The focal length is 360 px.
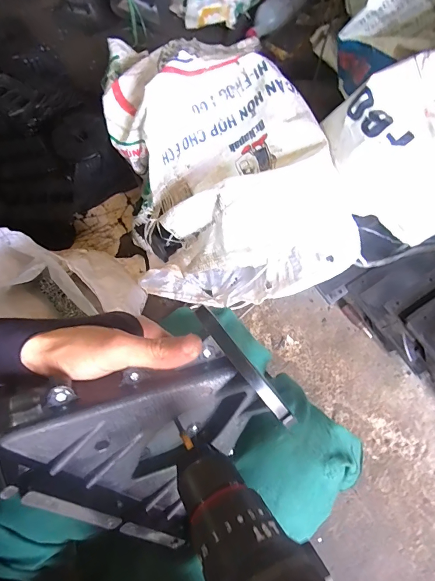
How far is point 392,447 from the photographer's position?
771 mm

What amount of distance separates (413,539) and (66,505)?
0.782 metres

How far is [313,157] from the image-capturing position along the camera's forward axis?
69.4 centimetres

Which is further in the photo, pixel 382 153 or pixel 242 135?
pixel 242 135

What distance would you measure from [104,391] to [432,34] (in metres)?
0.918

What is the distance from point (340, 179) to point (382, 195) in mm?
92

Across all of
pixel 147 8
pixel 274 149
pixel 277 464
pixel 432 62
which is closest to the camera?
pixel 277 464

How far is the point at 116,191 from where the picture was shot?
2.979ft

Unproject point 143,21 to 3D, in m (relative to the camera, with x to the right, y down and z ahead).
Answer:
(-0.212, -0.751, 1.075)

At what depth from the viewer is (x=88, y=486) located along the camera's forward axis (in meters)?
0.243

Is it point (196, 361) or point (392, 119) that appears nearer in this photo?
point (196, 361)

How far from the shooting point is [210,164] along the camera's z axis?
78.4cm

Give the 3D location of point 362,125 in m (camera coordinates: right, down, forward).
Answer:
(0.236, -0.267, 0.625)

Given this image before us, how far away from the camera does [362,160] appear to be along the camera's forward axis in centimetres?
66.5

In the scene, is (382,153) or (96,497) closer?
(96,497)

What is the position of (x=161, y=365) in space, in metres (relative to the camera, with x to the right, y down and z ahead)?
(-0.037, 0.050, 0.236)

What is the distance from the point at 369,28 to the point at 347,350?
65.0cm

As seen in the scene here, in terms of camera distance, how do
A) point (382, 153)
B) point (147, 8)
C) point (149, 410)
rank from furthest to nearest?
point (147, 8), point (382, 153), point (149, 410)

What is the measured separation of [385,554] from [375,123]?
2.629 feet

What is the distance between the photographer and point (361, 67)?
0.789 meters

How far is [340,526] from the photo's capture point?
717 mm

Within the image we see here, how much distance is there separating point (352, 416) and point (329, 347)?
6.04 inches

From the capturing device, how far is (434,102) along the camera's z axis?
2.000 ft
